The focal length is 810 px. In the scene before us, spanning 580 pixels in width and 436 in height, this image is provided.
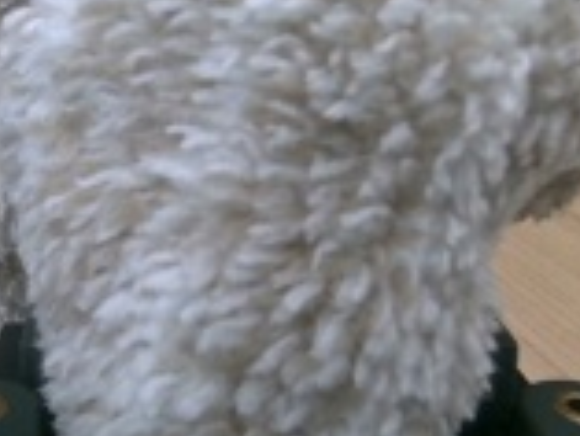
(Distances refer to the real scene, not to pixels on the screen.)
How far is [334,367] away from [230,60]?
28mm

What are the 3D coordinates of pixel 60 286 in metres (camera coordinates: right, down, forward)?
(-0.021, 0.006, 0.073)

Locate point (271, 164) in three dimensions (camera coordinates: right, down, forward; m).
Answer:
(-0.002, -0.005, 0.070)

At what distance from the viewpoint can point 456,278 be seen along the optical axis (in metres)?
0.074

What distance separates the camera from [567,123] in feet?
0.252

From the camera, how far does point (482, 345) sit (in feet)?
0.261

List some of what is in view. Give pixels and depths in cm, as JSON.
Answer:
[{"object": "cloth", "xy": [312, 201], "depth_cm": 7.0}]

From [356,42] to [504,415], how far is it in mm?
38

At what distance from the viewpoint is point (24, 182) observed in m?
0.075

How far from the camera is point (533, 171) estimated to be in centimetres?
7.8

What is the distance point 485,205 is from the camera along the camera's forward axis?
0.075 metres

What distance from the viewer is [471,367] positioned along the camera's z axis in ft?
0.255

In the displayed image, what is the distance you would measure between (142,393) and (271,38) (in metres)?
0.033

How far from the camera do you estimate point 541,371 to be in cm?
23.1
